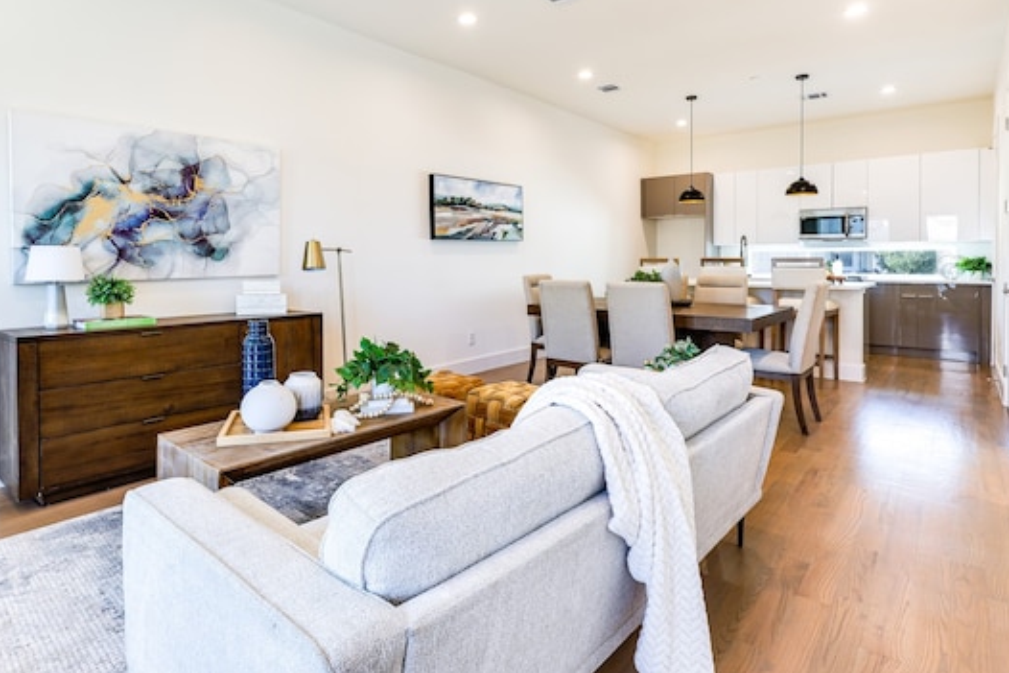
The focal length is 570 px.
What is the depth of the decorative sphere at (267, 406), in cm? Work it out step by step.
Edges: (239, 406), (296, 406)
Actual size ~ 21.6 cm
Size in the image = 296 - 239 = 57 px
Distance from the camera = focal length * actual size / size in the image = 570 * 21.6 / 57 = 216.0 cm
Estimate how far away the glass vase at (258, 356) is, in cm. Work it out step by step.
Edges: (252, 318), (251, 389)
Actual size ~ 31.8 cm
Size in the image = sqrt((252 - 251)**2 + (389 - 318)**2) = 71 px
Distance from the camera = focal length * actual size / size in the image = 570 * 31.8 / 71 = 255.3 cm
